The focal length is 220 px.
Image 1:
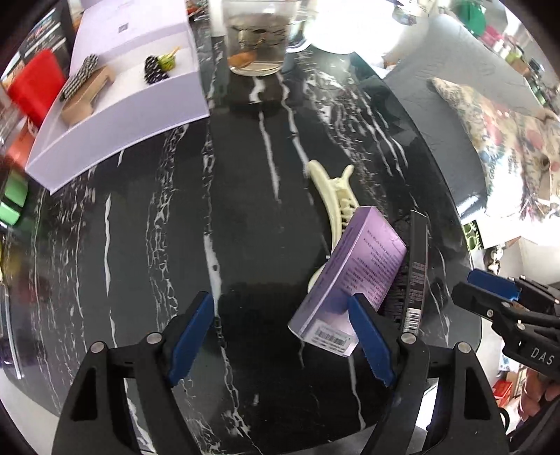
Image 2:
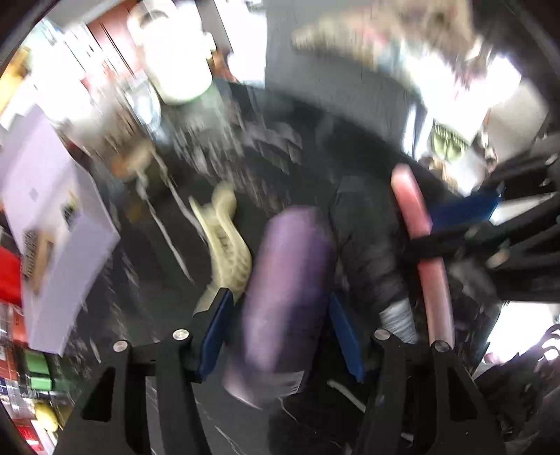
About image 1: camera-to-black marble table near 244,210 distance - 16.0 centimeters.
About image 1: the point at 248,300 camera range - 14.2 centimeters.
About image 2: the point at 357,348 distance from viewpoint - 7.1 centimeters.
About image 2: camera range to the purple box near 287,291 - 10.5 centimeters.
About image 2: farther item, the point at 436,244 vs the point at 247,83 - The point at 247,83.
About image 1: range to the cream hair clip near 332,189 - 16.1 centimeters.
